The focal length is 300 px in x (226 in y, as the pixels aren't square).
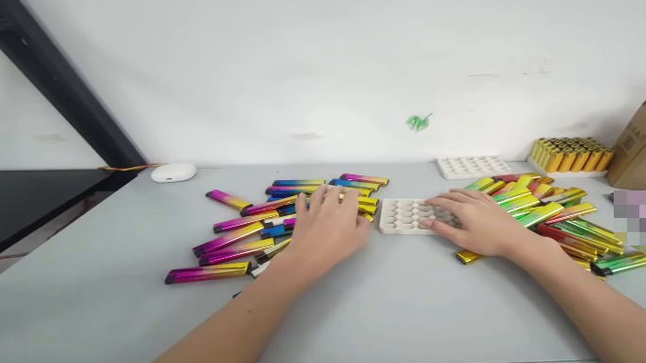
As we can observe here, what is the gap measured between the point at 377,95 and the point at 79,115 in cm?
45.7

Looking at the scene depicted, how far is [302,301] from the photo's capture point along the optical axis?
0.969ft

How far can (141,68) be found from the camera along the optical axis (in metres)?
0.538

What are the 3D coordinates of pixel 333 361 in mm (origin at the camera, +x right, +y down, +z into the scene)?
(12, 198, 267)

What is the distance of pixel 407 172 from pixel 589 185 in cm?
30.3

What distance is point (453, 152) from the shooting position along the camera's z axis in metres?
0.512

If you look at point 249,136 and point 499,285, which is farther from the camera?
point 249,136

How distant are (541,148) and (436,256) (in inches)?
13.20

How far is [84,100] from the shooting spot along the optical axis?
0.554 m

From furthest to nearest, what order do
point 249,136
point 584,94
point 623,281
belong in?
point 249,136, point 584,94, point 623,281

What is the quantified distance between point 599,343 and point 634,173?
355mm

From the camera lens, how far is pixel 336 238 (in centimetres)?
32.7

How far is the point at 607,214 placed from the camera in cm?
35.9

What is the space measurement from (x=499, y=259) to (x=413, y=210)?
137mm

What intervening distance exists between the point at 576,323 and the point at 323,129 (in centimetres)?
48.5

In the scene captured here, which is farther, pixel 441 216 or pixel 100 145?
pixel 100 145

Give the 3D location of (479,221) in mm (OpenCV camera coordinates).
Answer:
(175, 61, 310)

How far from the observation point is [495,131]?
469 millimetres

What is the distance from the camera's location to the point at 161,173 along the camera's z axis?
590mm

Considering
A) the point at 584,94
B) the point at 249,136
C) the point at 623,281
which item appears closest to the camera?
the point at 623,281

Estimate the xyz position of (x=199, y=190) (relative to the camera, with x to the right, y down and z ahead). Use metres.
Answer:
(-0.184, 0.016, 0.543)

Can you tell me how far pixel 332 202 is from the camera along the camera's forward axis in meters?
0.369
